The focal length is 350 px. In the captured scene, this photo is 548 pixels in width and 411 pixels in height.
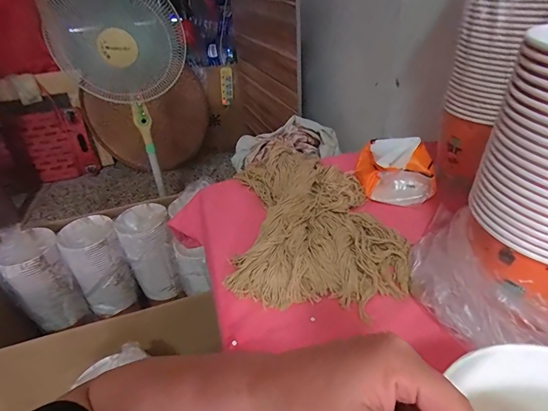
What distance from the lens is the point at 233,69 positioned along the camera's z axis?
2263 millimetres

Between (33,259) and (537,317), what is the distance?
1.158m

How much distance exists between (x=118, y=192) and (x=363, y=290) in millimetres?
2043

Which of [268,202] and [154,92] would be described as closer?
[268,202]

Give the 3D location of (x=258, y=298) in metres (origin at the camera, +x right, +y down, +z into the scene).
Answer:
(-0.020, 0.120, 0.454)

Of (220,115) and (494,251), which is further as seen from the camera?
(220,115)

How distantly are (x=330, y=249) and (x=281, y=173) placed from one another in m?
0.202

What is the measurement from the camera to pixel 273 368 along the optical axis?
19.9cm

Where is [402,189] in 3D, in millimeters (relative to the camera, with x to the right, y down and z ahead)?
(222, -27, 604)

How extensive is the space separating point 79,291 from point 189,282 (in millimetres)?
390

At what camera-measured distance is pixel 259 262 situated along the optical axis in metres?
0.479

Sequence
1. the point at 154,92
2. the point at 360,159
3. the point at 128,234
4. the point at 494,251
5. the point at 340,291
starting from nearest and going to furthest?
the point at 494,251, the point at 340,291, the point at 360,159, the point at 128,234, the point at 154,92

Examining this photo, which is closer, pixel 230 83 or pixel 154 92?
pixel 154 92

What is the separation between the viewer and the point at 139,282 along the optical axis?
3.890 feet

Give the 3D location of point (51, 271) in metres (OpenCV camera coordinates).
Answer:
(-0.671, 0.198, 1.058)

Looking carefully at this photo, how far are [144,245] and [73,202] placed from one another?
4.241ft

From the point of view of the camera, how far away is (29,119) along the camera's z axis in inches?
78.47

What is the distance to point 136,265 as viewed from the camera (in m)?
1.138

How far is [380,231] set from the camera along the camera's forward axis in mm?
527

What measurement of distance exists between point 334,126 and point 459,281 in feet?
3.900

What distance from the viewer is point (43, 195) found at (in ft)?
6.844

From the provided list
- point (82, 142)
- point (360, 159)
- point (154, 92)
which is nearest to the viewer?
point (360, 159)

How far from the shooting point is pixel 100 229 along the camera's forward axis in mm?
1057
